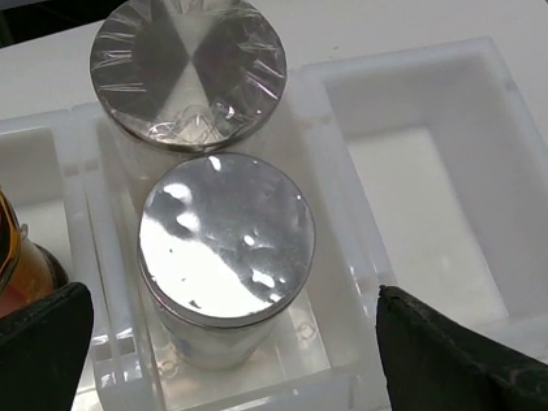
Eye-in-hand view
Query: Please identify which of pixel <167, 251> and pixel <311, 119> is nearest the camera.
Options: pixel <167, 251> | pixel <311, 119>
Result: pixel <167, 251>
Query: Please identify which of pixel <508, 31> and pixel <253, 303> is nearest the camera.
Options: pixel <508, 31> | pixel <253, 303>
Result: pixel <253, 303>
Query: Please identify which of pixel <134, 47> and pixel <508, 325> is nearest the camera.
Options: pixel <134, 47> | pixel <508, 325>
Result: pixel <134, 47>
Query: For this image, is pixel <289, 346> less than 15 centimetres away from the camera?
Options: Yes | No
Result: No
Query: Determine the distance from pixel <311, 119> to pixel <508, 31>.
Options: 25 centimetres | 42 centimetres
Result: 25 centimetres
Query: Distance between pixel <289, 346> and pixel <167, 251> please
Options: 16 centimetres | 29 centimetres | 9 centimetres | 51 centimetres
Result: 16 centimetres
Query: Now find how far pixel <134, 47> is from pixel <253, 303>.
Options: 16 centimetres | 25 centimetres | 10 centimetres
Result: 10 centimetres
